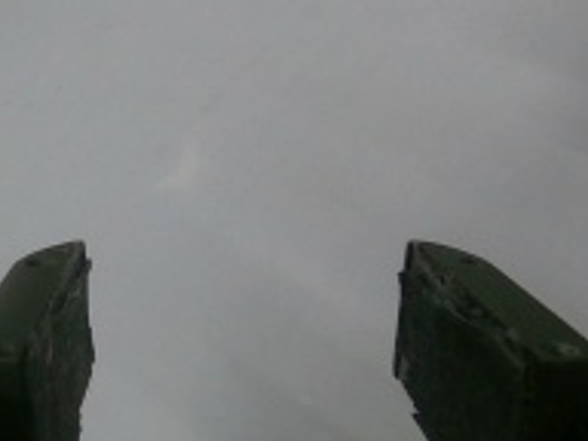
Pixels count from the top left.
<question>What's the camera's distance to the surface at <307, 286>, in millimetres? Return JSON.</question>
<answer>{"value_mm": 170}</answer>
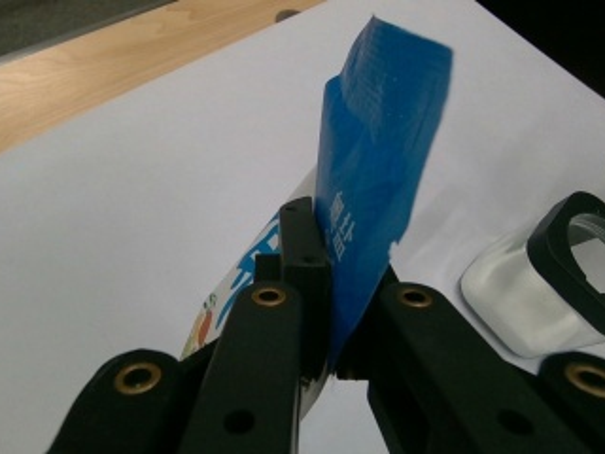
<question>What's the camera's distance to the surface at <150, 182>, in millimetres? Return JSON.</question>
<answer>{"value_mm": 266}</answer>
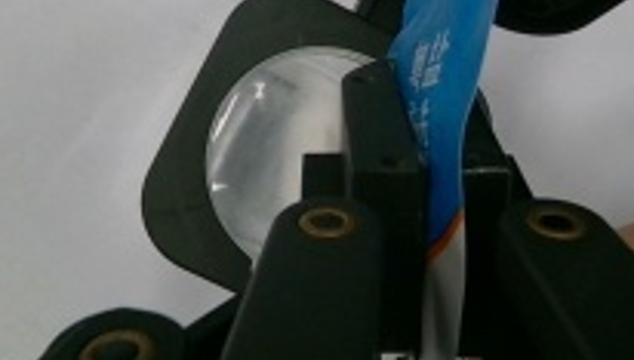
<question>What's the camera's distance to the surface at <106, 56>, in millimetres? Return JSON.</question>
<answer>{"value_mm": 232}</answer>
